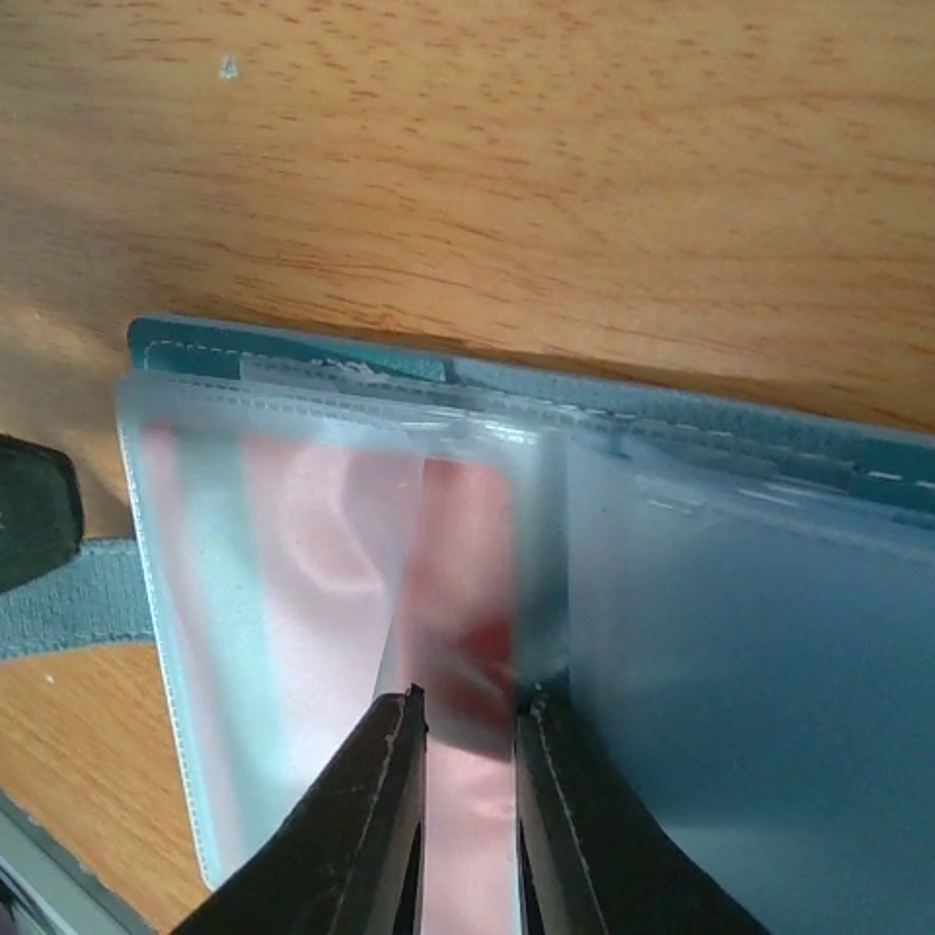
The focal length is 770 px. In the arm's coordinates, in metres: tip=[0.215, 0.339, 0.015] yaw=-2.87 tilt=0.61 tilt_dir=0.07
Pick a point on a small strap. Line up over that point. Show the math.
Small strap: pixel (88, 602)
Spot straight below the gripper: (470, 733)
Error right in the picture ≈ -0.071 m
Error up in the picture ≈ 0.000 m
Picture right, in the arm's axes = (cos(yaw), sin(yaw)) = (cos(-2.87), sin(-2.87)) = (-0.963, -0.268)
Picture up, in the arm's axes = (-sin(yaw), cos(yaw)) = (0.268, -0.963)
Move = error right × picture right + error up × picture up = -0.071 × (-0.963, -0.268) + 0.000 × (0.268, -0.963) = (0.068, 0.019) m
New position = tip + move = (0.215, 0.339) + (0.068, 0.019) = (0.283, 0.358) m
Distance to move = √(0.068² + 0.019²) = 0.071 m
Lined up before moving (within 0.02 m)? 0.071 ≥ 0.02, so no
